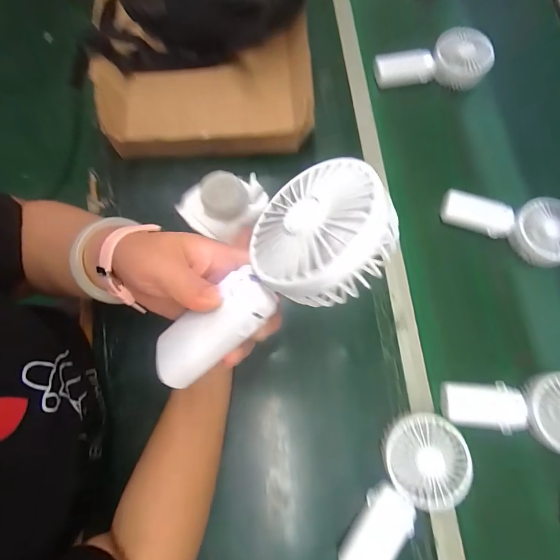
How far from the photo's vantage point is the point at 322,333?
445 millimetres

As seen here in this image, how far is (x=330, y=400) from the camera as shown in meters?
0.428

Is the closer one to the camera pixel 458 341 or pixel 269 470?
pixel 269 470

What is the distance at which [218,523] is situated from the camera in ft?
1.278

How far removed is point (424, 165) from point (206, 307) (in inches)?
29.43

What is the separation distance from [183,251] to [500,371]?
0.465m

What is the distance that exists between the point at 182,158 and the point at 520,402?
0.548 m

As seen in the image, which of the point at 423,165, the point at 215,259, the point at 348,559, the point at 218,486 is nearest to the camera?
the point at 215,259

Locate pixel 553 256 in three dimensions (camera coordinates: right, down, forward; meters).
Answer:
(0.370, -0.032, 0.439)

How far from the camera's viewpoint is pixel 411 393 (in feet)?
1.362

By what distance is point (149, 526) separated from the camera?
29.1 centimetres

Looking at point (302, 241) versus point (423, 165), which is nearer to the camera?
point (302, 241)

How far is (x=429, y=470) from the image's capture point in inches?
13.58

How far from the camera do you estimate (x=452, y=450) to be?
35.0 centimetres

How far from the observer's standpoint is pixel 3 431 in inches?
8.68

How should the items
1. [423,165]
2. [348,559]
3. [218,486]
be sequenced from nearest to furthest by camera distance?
[348,559] → [218,486] → [423,165]

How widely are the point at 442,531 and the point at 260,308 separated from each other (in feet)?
1.248

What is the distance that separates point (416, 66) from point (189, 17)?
0.368m

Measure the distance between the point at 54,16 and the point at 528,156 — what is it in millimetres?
1644

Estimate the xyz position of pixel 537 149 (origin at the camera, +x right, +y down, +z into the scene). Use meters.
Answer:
(0.670, -0.340, 0.839)

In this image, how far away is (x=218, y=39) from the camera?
52.1cm

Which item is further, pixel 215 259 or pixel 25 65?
pixel 25 65

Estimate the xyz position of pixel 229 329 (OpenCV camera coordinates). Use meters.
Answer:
(-0.032, 0.030, 0.202)
